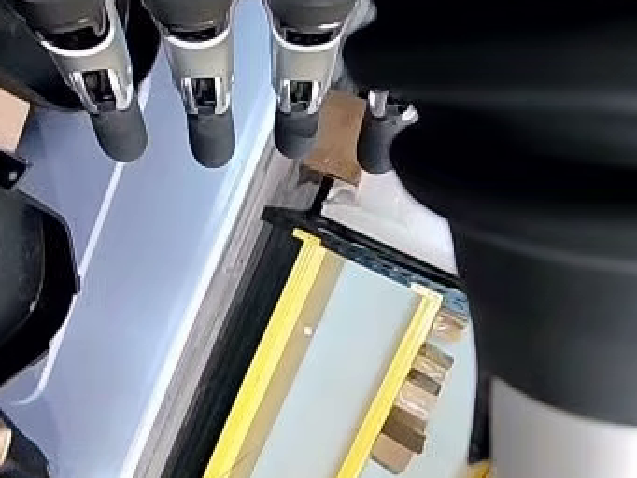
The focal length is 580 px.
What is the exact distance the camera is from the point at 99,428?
32.7 centimetres

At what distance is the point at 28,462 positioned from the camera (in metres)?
0.292

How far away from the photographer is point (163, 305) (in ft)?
1.055

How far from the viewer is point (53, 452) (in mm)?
325

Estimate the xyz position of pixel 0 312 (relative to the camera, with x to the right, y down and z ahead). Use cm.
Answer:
(-17.4, 4.0, 30.0)

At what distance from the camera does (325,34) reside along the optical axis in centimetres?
14.5

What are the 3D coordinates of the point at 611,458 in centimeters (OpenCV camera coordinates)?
(3.1, 2.3, 6.5)

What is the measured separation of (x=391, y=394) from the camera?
3.709ft

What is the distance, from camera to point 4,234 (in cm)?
28.7

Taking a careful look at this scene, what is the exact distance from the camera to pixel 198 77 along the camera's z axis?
156mm

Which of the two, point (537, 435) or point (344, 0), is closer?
point (537, 435)

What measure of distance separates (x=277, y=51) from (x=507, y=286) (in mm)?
106

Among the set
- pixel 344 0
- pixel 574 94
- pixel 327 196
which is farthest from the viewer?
pixel 327 196

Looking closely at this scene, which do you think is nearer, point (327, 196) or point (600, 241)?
point (600, 241)

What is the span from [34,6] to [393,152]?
77 mm

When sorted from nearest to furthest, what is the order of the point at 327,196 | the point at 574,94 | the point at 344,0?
the point at 574,94
the point at 344,0
the point at 327,196

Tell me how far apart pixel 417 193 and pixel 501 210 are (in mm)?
13

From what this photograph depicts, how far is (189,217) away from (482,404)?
0.257m

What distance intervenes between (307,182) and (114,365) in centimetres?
96.4

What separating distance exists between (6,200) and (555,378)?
0.284 meters

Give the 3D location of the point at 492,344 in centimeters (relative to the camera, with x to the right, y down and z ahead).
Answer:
(2.0, 1.3, 7.1)

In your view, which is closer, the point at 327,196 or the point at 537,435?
the point at 537,435

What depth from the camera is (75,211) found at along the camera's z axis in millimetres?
324
